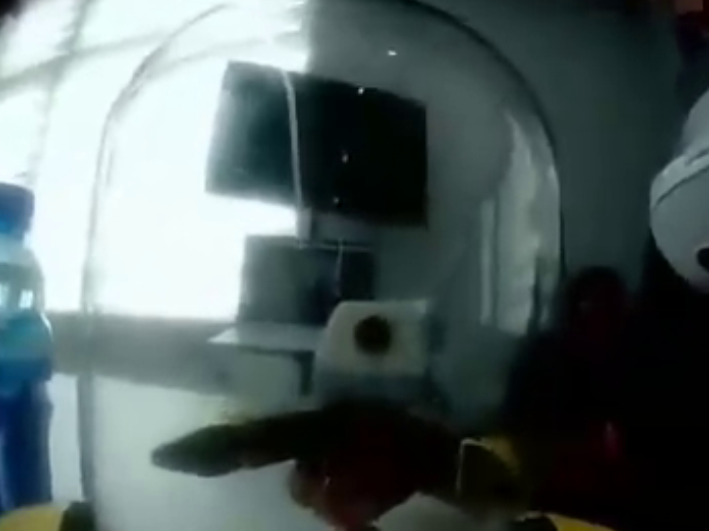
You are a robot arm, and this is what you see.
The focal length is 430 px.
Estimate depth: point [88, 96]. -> About 1.56 meters.
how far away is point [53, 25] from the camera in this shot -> About 1.66 meters.
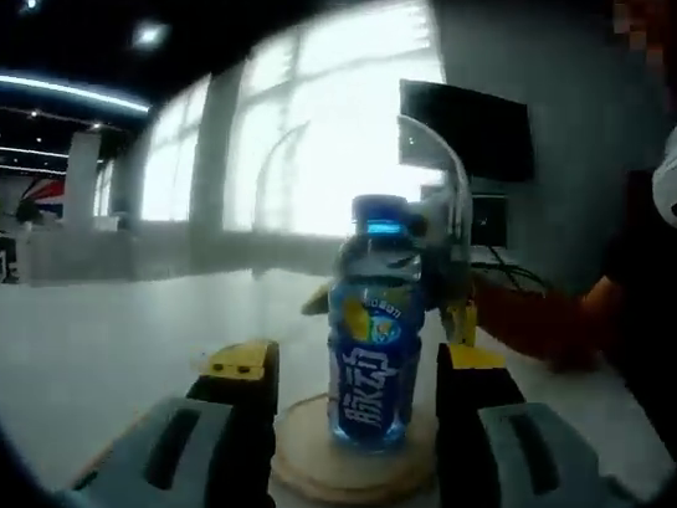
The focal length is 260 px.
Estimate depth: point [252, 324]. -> About 0.52 meters.
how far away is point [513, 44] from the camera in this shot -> About 0.91 meters.
